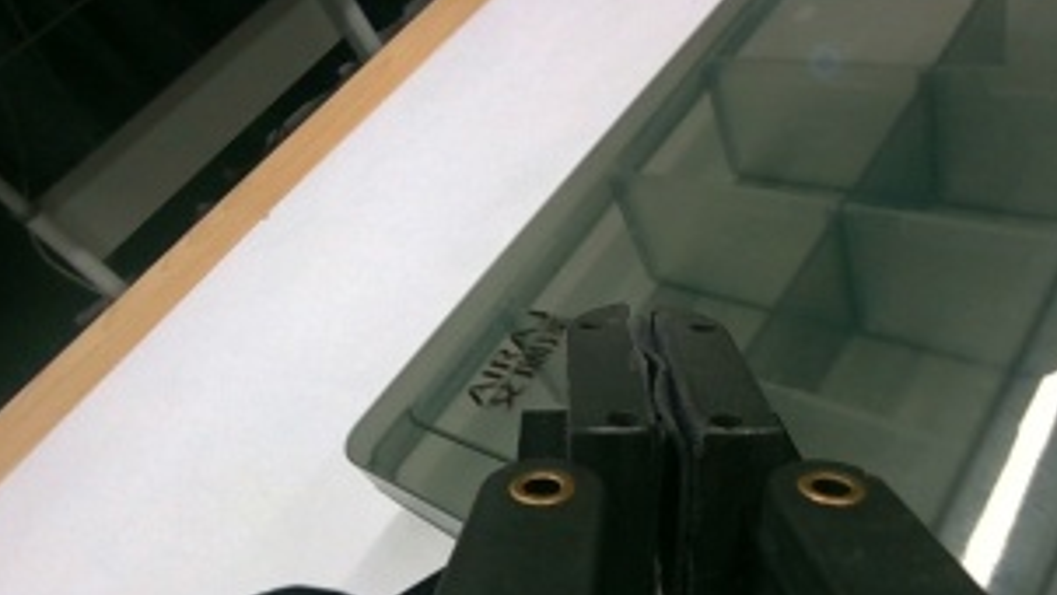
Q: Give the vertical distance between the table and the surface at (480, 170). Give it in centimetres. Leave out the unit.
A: 0.0
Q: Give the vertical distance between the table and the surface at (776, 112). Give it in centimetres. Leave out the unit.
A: 2.8
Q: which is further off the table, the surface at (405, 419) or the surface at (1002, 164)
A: surface at (405, 419)
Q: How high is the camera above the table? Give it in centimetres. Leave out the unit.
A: 15.5
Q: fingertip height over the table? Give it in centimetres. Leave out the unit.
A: 6.9
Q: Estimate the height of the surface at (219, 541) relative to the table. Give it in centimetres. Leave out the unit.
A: 0.0
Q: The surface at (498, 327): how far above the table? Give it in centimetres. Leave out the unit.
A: 4.1
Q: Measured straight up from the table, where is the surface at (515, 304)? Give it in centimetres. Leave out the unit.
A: 4.1
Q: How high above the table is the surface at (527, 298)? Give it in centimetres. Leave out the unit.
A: 3.9
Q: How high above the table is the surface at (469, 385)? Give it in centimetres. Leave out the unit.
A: 4.3
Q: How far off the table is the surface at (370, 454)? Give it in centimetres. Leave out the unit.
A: 4.6
